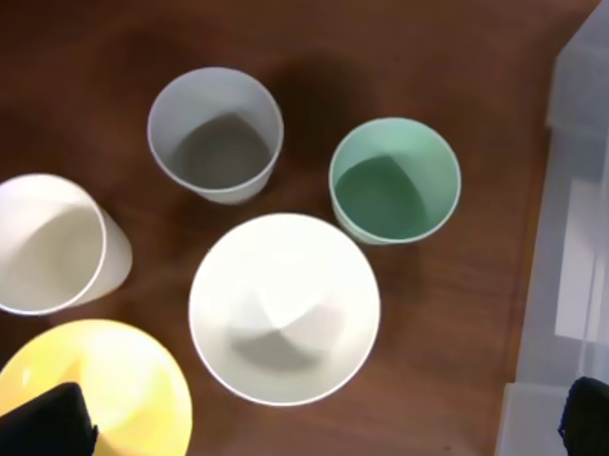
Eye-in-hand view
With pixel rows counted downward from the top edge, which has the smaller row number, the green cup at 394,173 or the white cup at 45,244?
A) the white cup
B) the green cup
B

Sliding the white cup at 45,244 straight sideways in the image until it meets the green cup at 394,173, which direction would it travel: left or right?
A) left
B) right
B

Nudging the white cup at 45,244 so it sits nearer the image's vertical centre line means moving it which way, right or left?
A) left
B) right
B

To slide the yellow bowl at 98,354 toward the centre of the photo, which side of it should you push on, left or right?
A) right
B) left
B

